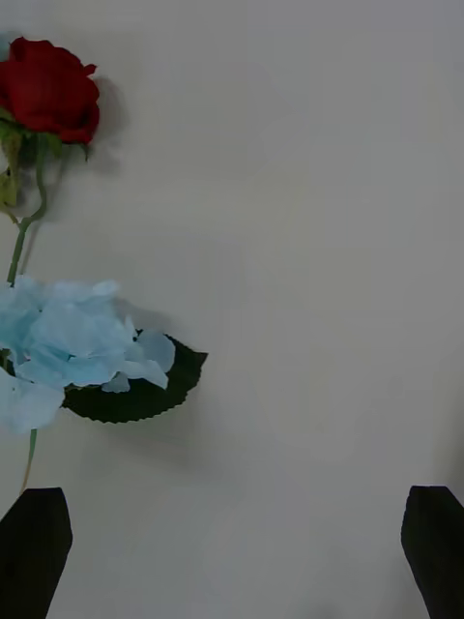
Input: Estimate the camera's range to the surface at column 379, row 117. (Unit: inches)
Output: 9.6 in
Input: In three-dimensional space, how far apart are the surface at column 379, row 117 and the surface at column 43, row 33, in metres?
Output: 0.307 m
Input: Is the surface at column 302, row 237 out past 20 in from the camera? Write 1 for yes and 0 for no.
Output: 0
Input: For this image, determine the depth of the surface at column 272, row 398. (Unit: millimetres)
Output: 278 mm
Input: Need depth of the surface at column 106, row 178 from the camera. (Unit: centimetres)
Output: 32.2 cm
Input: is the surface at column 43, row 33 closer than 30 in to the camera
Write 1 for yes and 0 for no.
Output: 1
